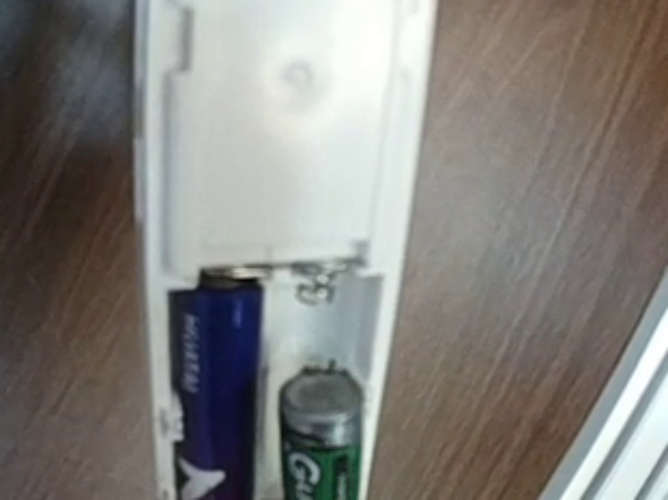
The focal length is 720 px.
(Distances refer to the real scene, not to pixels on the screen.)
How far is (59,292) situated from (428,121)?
4.51 inches

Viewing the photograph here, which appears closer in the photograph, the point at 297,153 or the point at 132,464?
the point at 297,153

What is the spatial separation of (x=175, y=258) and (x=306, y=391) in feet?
0.07

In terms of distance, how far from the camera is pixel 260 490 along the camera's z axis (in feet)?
0.30

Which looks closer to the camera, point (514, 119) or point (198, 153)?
point (198, 153)

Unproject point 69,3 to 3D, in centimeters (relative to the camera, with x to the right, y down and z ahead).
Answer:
(-6.8, -6.2, 16.9)

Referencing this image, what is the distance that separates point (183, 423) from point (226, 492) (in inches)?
0.48

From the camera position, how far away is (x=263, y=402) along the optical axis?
8.7 cm

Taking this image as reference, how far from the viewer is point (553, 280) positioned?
23.3 centimetres

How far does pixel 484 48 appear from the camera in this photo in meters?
0.21

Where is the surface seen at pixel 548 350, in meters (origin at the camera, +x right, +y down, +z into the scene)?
(0.073, 0.035, 0.238)

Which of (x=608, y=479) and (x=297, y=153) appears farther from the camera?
(x=608, y=479)

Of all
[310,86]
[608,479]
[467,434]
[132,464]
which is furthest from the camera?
[608,479]

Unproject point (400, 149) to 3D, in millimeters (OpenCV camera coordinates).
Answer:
(7, -10, 73)

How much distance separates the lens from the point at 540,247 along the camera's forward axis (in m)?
0.23

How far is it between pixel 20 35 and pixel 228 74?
0.422 feet

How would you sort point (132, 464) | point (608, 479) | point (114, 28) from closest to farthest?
point (114, 28)
point (132, 464)
point (608, 479)

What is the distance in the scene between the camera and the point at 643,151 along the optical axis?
23.6cm

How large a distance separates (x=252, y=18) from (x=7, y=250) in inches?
5.48

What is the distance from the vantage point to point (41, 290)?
18.1cm

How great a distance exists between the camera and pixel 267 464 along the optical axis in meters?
0.09

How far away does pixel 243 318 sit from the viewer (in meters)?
0.08

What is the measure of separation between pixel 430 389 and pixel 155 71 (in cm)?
17.9
